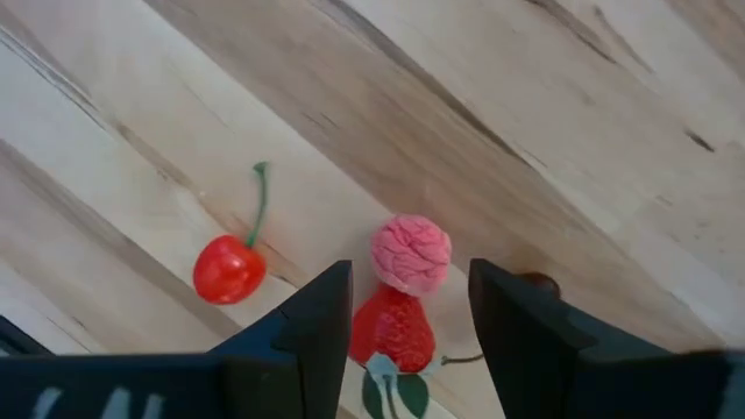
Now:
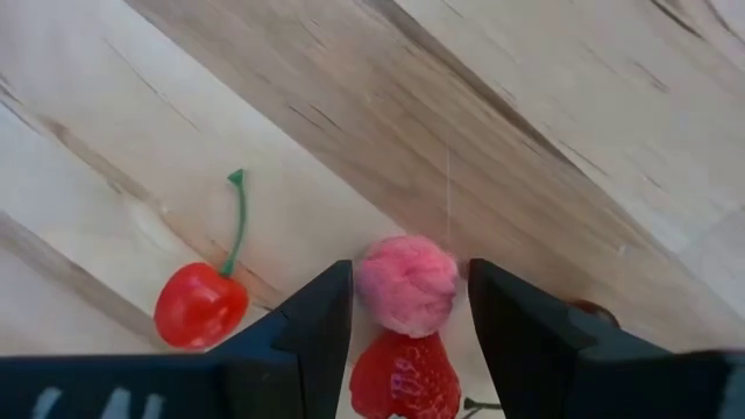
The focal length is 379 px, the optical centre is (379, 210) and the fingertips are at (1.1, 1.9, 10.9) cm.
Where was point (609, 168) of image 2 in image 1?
[554, 165]
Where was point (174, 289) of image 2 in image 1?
[207, 255]
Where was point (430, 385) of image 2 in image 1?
[410, 335]
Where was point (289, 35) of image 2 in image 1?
[302, 57]
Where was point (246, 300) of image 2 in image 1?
[264, 268]
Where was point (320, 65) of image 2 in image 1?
[326, 81]
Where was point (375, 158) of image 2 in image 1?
[369, 155]
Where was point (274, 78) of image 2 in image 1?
[291, 91]
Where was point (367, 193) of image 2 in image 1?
[363, 183]
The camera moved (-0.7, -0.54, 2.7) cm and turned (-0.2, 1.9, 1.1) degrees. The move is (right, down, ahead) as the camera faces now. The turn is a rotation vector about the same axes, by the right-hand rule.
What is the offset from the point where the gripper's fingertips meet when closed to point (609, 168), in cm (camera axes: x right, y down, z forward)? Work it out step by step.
Match in image 1: (554, 165)
Lens distortion: small
Corrected for the turn = (554, 165) rotated by (0.2, -1.9, -1.1) degrees = (538, 161)
Disparity in x = 538 - 609 = -71 px
Pixels from centre = 538 - 379 = 159 px
Depth = (focal length × move right - pixels from centre × move ahead) / disparity = (379 × (-0.7) - 159 × 2.7) / (-71) = (-265.3 - 429.3) / (-71) = -694.6 / (-71) = 9.8 cm
Right of the camera = (x - centre x) × depth / focal length = (609 - 379) × 9.8 / 379 = 5.9 cm
Down from the camera = (y - centre y) × depth / focal length = (168 - 210) × 9.8 / 379 = -1.1 cm
Offset = (right, down, depth) - fingertips = (5.9, -1.1, 9.8) - (1.1, 1.9, 10.9) = (4.8, -3.0, -1.1) cm
Between the fingers? no
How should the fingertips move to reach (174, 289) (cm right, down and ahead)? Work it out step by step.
Match in image 1: (207, 255)
Lens distortion: small
Corrected for the turn = (207, 255) rotated by (0.2, -1.9, -1.1) degrees = (193, 258)
Disparity in y = 258 - 289 = -31 px
Pixels from centre = 258 - 210 = 48 px
Depth = (focal length × move down - pixels from centre × move ahead) / disparity = (379 × (-0.54) - 48 × 2.7) / (-31) = (-204.66 - 129.6) / (-31) = -334.26 / (-31) = 10.8 cm
Right of the camera = (x - centre x) × depth / focal length = (174 - 379) × 10.8 / 379 = -5.8 cm
Down from the camera = (y - centre y) × depth / focal length = (289 - 210) × 10.8 / 379 = 2.3 cm
Offset = (right, down, depth) - fingertips = (-5.8, 2.3, 10.8) - (1.1, 1.9, 10.9) = (-6.9, 0.4, -0.1) cm
Between the fingers? no
